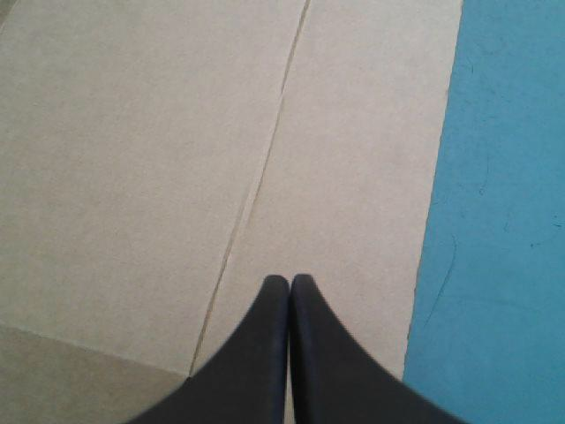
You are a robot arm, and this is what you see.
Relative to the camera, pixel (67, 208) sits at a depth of 24.8 centimeters.
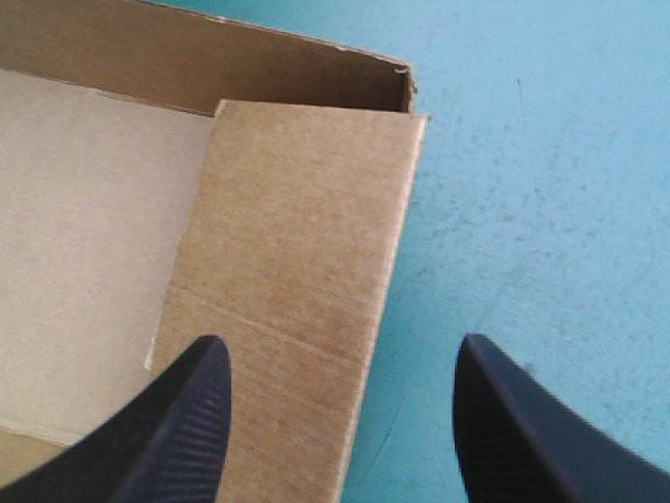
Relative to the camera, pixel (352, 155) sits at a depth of 19.5 centimeters.
